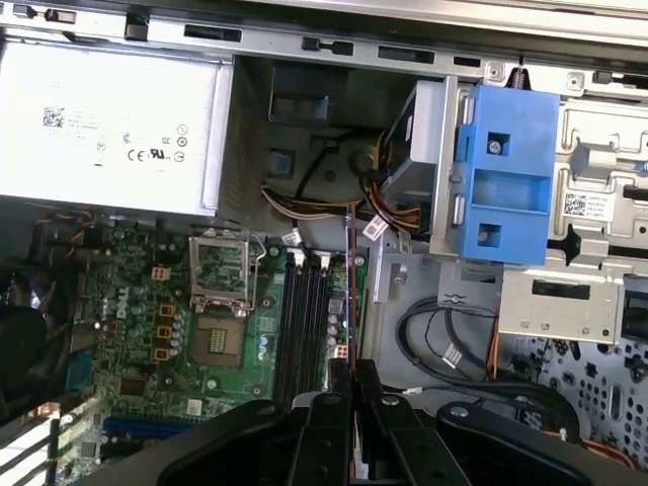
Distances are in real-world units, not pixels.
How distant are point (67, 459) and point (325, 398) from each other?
1.100 ft

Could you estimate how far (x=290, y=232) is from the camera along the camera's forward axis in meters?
0.347

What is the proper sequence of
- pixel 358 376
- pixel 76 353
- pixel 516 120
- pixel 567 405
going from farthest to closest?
pixel 76 353 > pixel 567 405 > pixel 516 120 > pixel 358 376

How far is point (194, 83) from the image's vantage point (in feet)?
0.645

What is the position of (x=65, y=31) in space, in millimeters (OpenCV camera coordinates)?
(-124, -103, 188)

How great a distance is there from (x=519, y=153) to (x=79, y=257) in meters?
0.308

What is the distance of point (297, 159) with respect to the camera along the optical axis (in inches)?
13.74

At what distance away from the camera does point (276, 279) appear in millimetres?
338

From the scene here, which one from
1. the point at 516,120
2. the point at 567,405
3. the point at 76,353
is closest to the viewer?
the point at 516,120

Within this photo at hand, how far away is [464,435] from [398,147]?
7.00 inches

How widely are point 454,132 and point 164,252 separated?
0.251 metres

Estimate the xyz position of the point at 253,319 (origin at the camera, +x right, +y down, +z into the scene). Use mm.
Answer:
(-60, 60, 337)

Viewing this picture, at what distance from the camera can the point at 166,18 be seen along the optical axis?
18.7cm

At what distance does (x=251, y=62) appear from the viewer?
0.661 ft

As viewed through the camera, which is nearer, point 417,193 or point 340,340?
point 417,193

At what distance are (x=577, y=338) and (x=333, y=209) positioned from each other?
0.201m

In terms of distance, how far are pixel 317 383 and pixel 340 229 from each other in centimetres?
13.1

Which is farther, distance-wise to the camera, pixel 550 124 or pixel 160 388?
pixel 160 388

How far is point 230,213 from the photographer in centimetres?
22.6

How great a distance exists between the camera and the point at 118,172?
196 mm

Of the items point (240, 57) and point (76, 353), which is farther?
point (76, 353)

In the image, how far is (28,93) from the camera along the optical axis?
19.6cm

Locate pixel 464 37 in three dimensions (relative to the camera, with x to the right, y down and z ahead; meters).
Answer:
(0.064, -0.097, 0.183)
